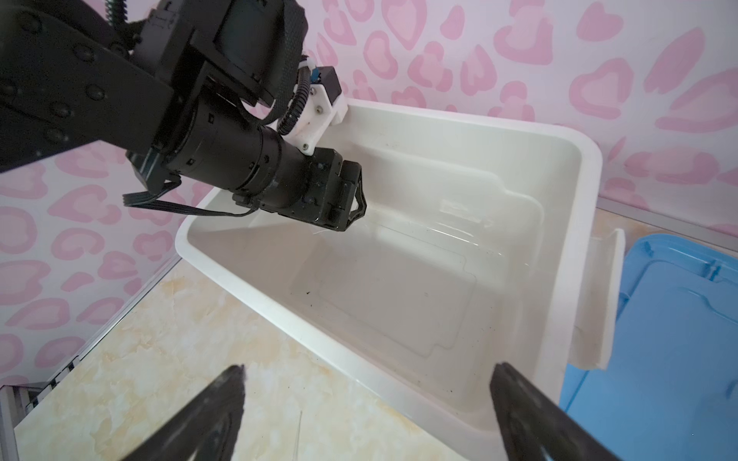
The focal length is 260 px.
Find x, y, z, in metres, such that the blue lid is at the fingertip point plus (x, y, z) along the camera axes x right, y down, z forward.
(0.268, 0.100, 0.142)
